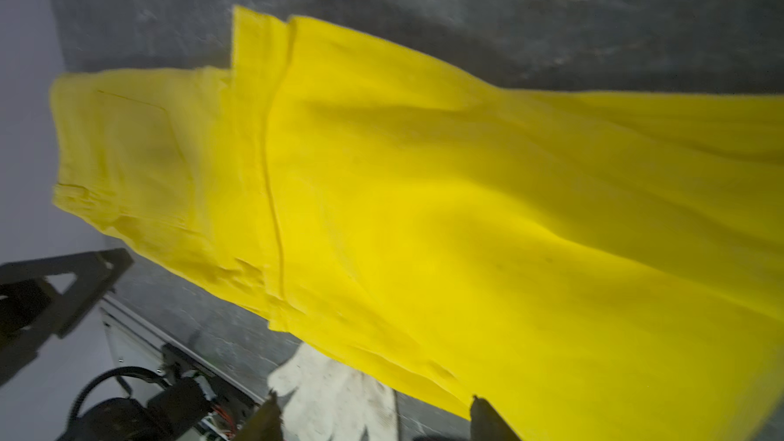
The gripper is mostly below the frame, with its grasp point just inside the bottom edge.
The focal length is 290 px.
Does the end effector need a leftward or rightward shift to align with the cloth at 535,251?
right
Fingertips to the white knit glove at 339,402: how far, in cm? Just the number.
20.0
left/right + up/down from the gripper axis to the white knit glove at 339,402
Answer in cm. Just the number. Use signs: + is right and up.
-3.0, -15.3
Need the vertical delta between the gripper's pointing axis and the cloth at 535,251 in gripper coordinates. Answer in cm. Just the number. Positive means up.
+2.3
